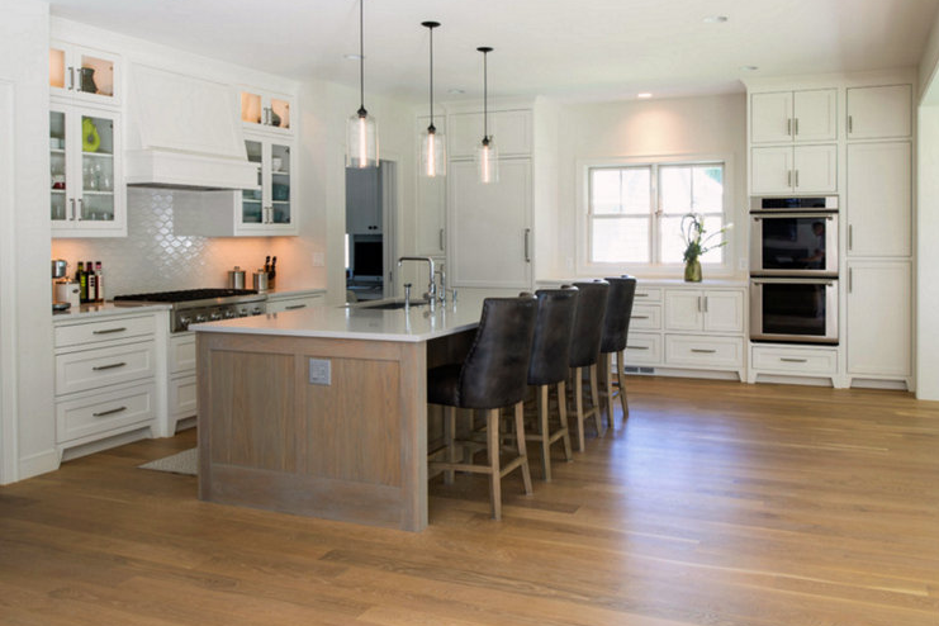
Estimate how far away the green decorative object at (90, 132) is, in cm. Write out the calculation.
Edges: (91, 118), (91, 152)
Real span ≈ 20.9 cm
Apparent span = 152 - 118 = 34 px
Focal length ≈ 840 px
Distance = focal length · real span / apparent span = 840 · 20.9 / 34 = 516.4 cm
